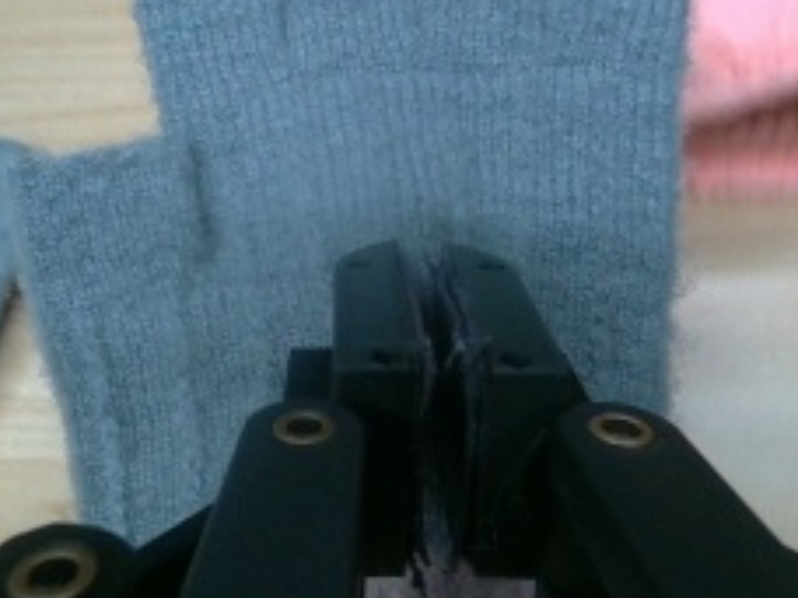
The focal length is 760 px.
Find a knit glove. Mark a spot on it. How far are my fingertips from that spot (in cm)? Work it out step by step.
Where the fingertips would meet: pixel (401, 319), depth ≈ 11.2 cm
Knit glove: pixel (421, 96), depth ≈ 11.5 cm
Forward = object depth - fingertip depth = 11.5 - 11.2 = 0.3 cm
Right of the fingertips ≈ 0.3 cm
Down from the fingertips ≈ -3.4 cm
Total distance = sqrt(forward^2 + right^2 + down^2) = sqrt(0.3^2 + 0.3^2 + (-3.4)^2) = 3.4 cm
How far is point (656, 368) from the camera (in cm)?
11.7
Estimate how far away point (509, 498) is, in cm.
7.7
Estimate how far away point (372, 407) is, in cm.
7.6
